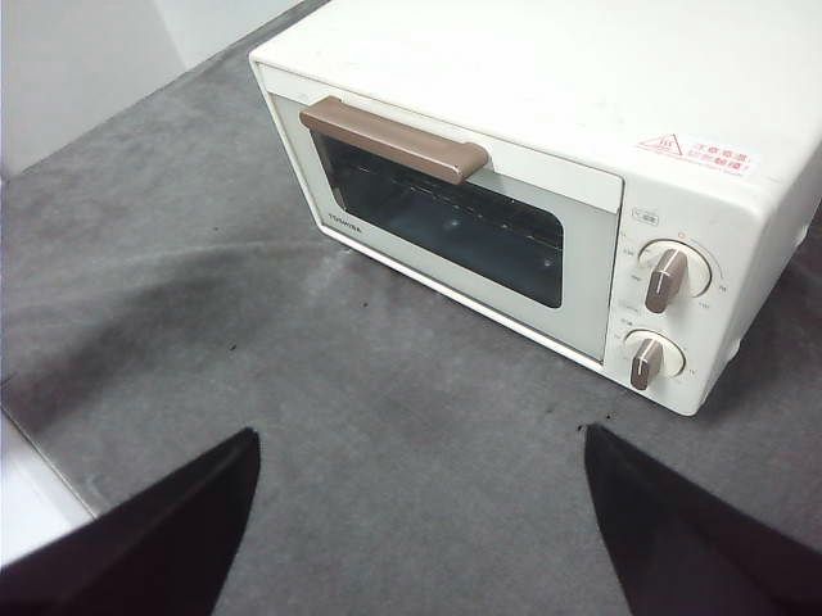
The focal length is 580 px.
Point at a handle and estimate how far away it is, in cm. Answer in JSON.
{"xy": [446, 159], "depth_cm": 33.0}
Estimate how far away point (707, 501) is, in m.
0.09
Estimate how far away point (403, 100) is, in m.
0.35
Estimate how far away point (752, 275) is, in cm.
28.5
